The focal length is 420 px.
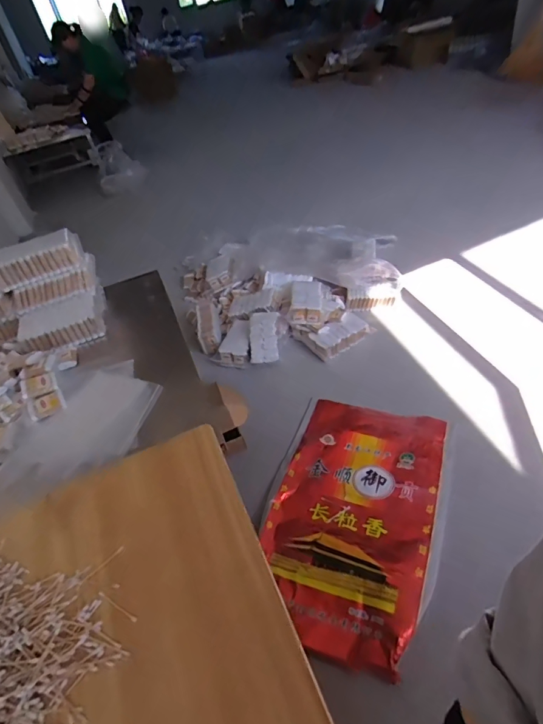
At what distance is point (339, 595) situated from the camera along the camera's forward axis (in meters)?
0.99

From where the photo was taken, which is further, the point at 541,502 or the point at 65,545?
the point at 541,502

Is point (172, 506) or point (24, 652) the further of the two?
point (172, 506)

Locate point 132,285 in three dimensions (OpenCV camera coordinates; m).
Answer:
(-0.439, -0.241, 1.326)

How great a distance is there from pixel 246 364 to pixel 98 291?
1.992 ft

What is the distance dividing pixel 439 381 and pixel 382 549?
628 millimetres

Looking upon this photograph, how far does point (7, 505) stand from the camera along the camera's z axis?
825 millimetres

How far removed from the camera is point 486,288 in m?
1.81

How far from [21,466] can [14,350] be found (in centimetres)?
39.6

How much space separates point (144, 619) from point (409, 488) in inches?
32.63

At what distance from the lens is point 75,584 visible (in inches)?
22.88

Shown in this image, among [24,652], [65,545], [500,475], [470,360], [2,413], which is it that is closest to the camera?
[24,652]

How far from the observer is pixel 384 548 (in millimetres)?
1044

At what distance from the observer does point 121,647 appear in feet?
1.69

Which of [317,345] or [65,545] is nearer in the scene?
[65,545]

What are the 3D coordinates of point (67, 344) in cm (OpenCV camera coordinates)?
(-56.0, -4.7, 114.7)

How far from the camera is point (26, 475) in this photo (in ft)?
2.81

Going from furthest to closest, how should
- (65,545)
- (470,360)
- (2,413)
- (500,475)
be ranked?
1. (470,360)
2. (500,475)
3. (2,413)
4. (65,545)

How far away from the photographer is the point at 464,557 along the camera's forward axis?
3.057ft

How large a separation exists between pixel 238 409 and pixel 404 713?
806 millimetres

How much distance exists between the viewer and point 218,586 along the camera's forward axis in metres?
0.55

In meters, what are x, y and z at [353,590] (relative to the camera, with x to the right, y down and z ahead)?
(0.194, 0.538, 0.988)

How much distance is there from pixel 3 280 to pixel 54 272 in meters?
0.13
